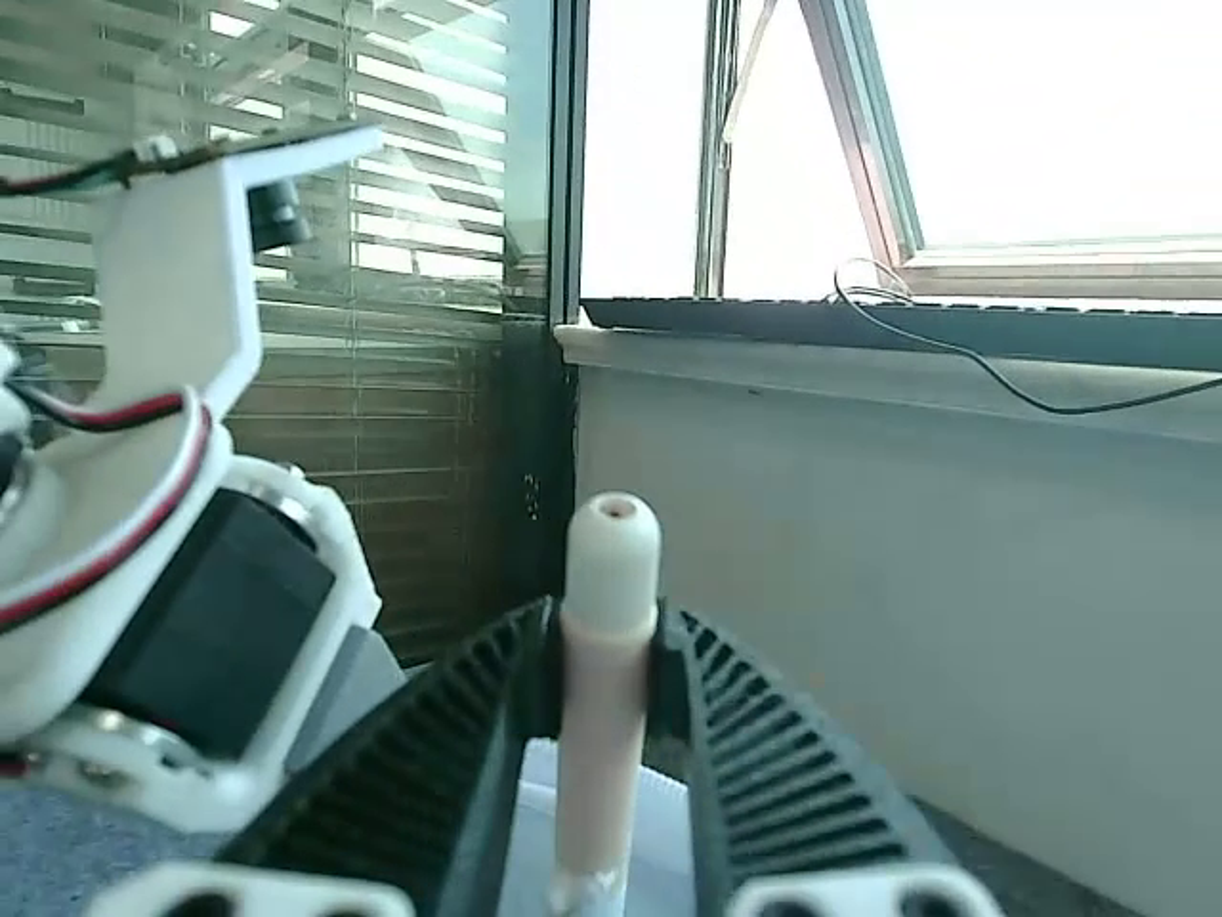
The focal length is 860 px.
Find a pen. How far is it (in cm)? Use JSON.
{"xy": [611, 595], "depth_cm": 11.1}
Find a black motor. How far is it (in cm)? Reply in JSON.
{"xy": [193, 575], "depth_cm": 12.1}
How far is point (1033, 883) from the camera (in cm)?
46.9
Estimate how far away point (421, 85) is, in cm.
70.8
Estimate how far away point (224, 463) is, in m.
0.127
